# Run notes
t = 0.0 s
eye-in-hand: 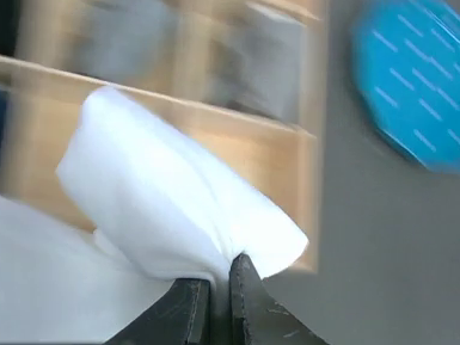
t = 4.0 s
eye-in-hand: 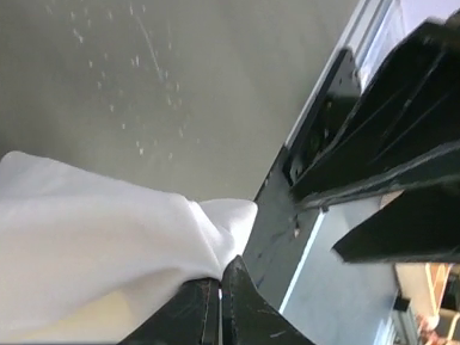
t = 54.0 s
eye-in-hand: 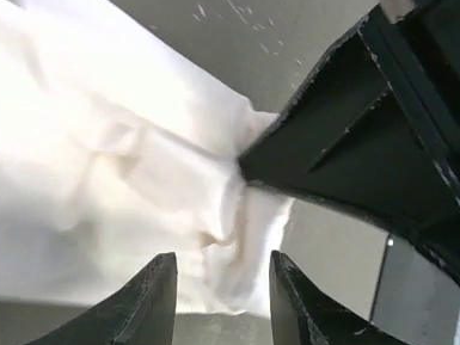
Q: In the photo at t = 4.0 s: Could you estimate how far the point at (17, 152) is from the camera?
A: 232 mm
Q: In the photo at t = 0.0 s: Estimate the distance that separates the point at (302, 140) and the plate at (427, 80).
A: 208 mm
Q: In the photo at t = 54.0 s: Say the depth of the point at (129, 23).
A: 171 mm
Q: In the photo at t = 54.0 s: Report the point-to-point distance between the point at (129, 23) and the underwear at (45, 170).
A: 62 mm
